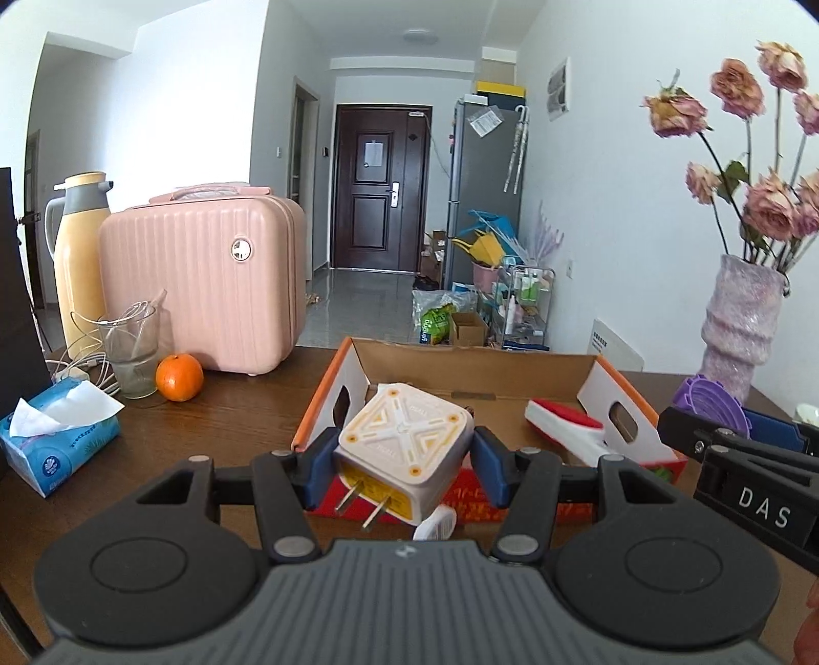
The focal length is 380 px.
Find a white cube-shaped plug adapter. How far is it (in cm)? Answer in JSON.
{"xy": [405, 440], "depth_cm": 13.3}
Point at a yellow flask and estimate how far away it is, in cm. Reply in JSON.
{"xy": [82, 256], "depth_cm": 43.4}
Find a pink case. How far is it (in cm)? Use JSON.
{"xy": [205, 276], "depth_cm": 43.0}
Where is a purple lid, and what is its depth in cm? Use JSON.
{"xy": [712, 402], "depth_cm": 15.3}
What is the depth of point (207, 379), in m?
0.480
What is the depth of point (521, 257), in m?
2.214
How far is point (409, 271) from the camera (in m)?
4.790
